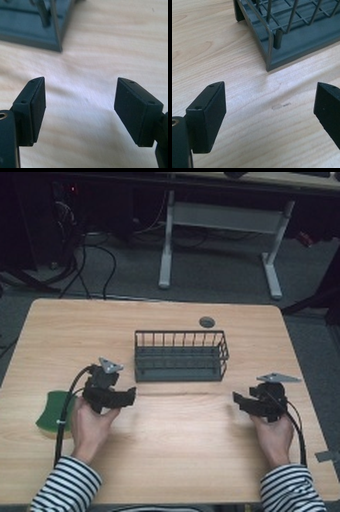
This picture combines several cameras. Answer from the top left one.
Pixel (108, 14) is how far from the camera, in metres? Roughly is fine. 0.18
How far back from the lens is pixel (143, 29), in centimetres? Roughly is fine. 17
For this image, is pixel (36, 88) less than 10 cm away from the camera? Yes
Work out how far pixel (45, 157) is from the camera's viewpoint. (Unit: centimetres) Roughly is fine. 11
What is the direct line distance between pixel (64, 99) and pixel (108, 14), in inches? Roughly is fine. 5
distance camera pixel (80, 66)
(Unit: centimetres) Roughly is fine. 15
